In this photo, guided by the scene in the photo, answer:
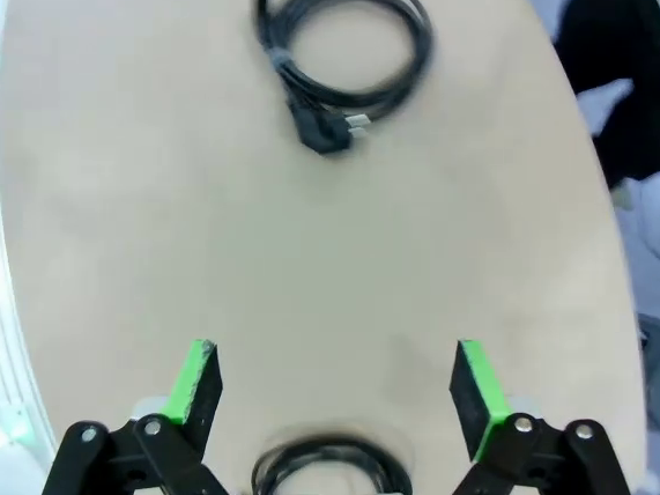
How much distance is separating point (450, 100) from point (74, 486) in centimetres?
37.8

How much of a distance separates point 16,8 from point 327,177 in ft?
1.509

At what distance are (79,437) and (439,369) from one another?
0.306m

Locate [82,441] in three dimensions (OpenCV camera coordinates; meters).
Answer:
(-0.058, 0.046, 0.078)

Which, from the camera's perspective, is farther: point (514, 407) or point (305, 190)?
point (305, 190)

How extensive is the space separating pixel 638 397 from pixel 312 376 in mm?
354

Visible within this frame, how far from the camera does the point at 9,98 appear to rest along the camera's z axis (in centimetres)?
34.2

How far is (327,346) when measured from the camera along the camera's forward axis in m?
0.336

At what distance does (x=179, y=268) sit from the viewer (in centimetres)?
33.6

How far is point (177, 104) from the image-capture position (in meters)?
0.345

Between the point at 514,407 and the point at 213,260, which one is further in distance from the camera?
the point at 213,260

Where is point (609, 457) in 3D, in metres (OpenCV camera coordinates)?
(0.066, 0.049, 0.072)

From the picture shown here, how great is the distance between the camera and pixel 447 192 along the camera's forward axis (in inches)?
13.65

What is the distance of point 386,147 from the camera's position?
34.8cm

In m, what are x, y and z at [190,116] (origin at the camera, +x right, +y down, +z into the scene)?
(-0.125, -0.118, 0.345)

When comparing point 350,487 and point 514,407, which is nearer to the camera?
point 514,407

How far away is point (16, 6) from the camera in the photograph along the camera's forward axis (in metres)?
0.349

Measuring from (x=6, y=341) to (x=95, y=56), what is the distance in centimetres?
40.0

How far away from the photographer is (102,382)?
327 millimetres

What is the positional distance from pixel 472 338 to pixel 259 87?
0.947 feet

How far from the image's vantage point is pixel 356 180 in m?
0.345
